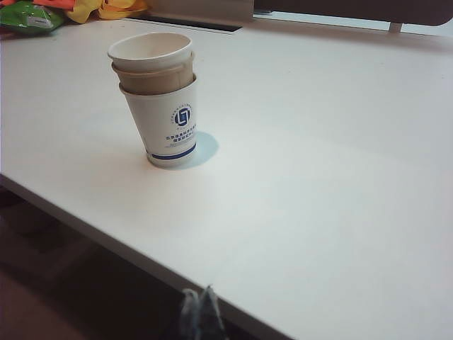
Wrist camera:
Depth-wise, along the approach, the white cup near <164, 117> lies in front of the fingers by 21.7 cm.
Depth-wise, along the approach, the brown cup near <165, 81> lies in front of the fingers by 21.4 cm.
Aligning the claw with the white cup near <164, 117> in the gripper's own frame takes 5.7 cm to the left and 3.4 cm down.
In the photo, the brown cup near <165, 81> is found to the left of the gripper.
